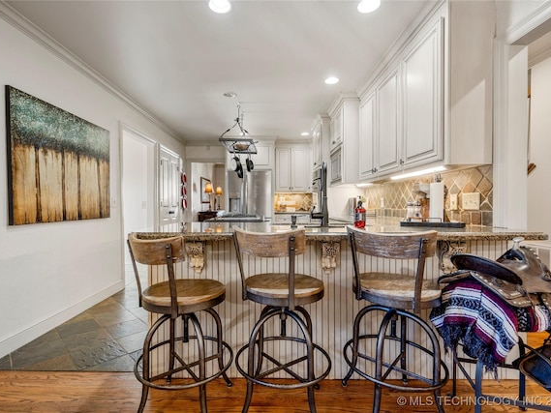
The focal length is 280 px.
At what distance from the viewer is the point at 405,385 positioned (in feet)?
5.65

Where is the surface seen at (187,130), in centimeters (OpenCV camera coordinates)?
(-165, -143, 519)

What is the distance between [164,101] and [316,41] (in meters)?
2.27

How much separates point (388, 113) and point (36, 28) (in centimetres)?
305

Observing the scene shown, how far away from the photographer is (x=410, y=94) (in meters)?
2.29

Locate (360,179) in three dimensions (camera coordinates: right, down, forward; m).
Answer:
(1.01, -0.32, 3.41)

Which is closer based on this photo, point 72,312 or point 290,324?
point 290,324

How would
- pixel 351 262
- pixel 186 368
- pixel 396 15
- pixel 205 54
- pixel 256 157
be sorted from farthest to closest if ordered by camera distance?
pixel 256 157
pixel 205 54
pixel 396 15
pixel 351 262
pixel 186 368

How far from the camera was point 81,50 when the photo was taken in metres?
2.49

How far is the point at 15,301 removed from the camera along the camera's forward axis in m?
2.04

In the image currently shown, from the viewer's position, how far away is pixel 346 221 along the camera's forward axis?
3407mm

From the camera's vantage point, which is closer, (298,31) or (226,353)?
(226,353)

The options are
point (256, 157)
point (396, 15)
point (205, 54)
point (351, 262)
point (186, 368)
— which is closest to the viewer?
point (186, 368)

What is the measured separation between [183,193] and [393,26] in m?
4.71

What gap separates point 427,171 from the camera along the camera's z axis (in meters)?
2.35

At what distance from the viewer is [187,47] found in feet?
7.95

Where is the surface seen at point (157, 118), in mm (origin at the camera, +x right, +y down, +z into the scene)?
(-1903, -1413, 4441)

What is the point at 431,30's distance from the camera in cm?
200

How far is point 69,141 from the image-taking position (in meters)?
2.56

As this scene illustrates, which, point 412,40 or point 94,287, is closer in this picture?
point 412,40

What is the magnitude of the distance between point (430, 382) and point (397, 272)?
23.5 inches

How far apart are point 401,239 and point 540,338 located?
227 centimetres

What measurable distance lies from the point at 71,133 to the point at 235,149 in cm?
170
